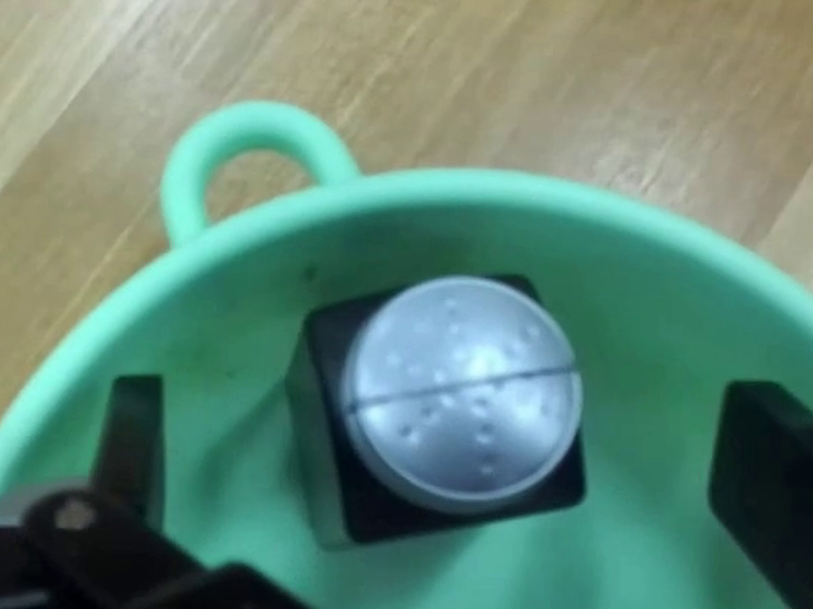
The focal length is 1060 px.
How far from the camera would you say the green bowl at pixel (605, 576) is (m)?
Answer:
0.196
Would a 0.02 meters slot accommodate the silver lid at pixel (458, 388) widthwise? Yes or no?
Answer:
No.
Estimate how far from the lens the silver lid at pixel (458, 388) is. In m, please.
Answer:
0.149
